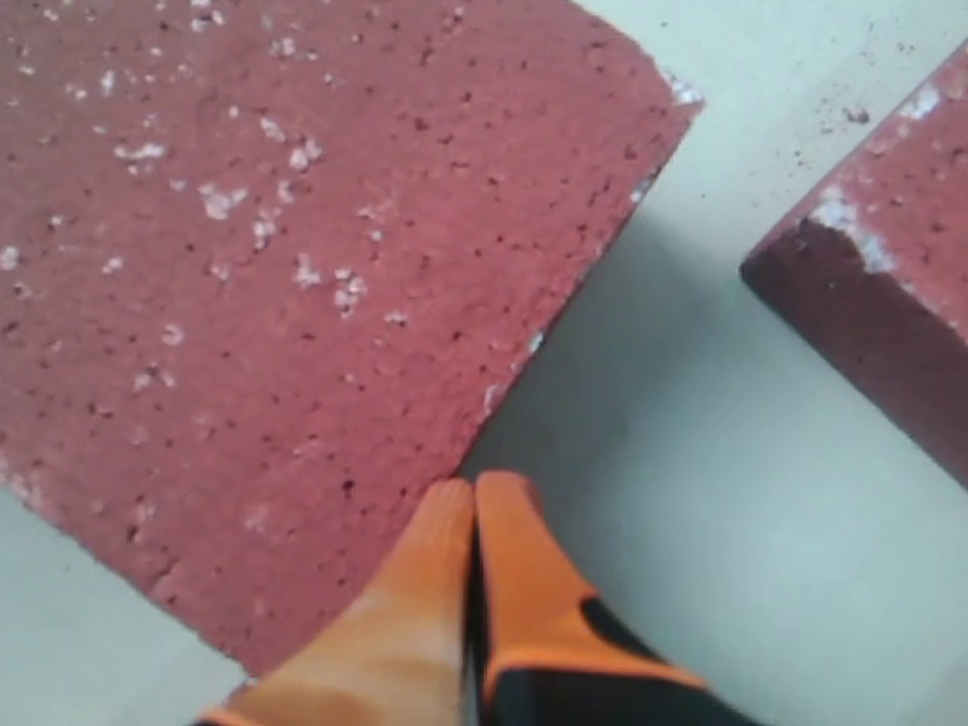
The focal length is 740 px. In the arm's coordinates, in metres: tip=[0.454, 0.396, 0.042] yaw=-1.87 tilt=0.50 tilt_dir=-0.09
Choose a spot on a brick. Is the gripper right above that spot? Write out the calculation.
Brick: pixel (300, 226)
Going straight down, the gripper lands at: (479, 528)
Gap right in the picture ~ -0.029 m
Gap up in the picture ~ 0.047 m
Picture right, in the arm's axes = (cos(yaw), sin(yaw)) = (cos(-1.87), sin(-1.87)) = (-0.295, -0.956)
Picture up, in the arm's axes = (-sin(yaw), cos(yaw)) = (0.956, -0.295)
Move = gap right * picture right + gap up * picture up = -0.029 * (-0.295, -0.956) + 0.047 * (0.956, -0.295) = (0.053, 0.014) m
New position = tip + move = (0.454, 0.396) + (0.053, 0.014) = (0.507, 0.410) m
Length of the move = sqrt(0.053**2 + 0.014**2) = 0.055 m
Lined up (within 0.02 m)? 0.055 >= 0.02, so no
